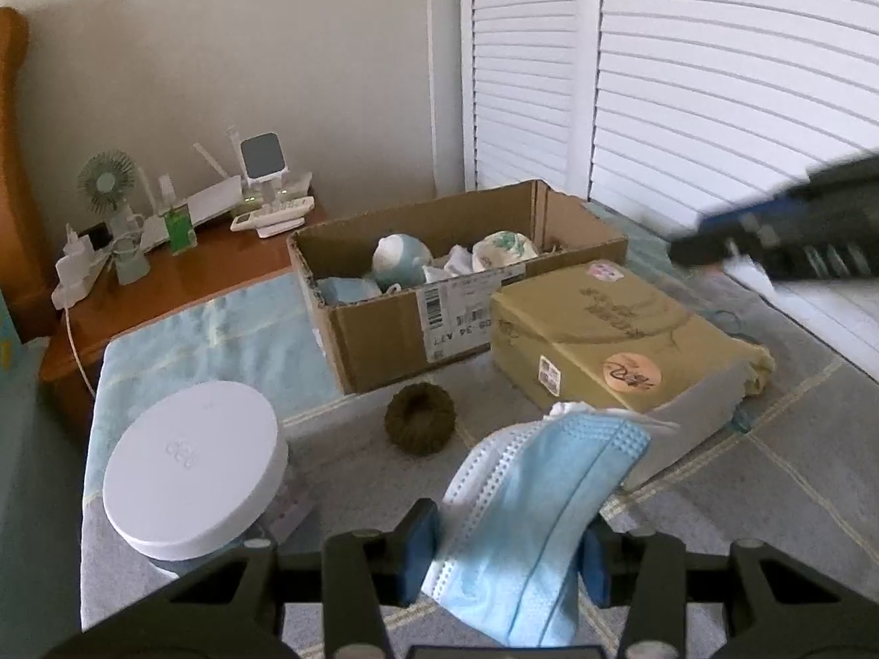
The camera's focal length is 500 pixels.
In this frame rotated by 180 degrees, is the white lid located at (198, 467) to the left or right of the dark brown scrunchie?
Answer: right
If the camera may only move in a straight line, which of the white lid or the dark brown scrunchie is the longer trip to bump?
Answer: the dark brown scrunchie
Shifting the white lid which way, left or right in the camera view, would widen the horizontal gap between it and the dark brown scrunchie?
Answer: left
Would the white lid lead if the white lid and the dark brown scrunchie got reeled in toward the camera together?
Answer: yes
